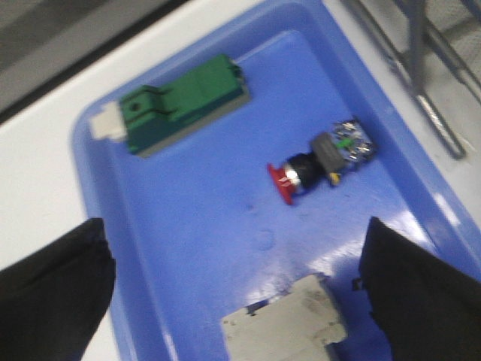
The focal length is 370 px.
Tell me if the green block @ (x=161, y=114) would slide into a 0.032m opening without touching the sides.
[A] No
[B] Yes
[A] No
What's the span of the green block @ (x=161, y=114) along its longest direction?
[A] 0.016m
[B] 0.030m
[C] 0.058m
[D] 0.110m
[D] 0.110m
